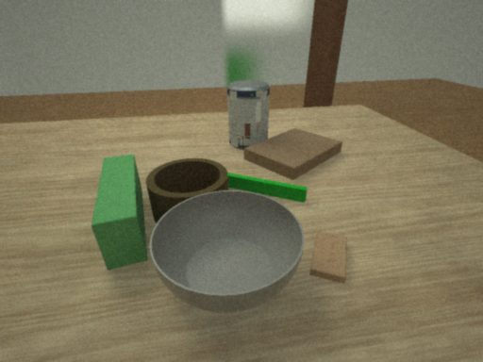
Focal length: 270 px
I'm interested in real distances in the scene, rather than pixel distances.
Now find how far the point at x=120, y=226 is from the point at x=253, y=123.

11.7 inches

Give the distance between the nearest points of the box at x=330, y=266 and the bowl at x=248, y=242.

0.9 inches

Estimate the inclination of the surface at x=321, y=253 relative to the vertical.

90°

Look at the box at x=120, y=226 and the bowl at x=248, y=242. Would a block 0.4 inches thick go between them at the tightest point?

yes

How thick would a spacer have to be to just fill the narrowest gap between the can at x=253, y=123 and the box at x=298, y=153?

0.4 inches

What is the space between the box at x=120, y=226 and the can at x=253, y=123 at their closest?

7.4 inches

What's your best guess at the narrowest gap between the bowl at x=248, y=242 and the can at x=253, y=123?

8.5 inches

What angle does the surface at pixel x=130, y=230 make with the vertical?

0°

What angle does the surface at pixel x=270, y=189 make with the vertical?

1°

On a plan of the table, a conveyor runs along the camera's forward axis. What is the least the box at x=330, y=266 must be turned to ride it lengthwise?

20°

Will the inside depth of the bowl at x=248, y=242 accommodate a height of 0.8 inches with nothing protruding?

yes

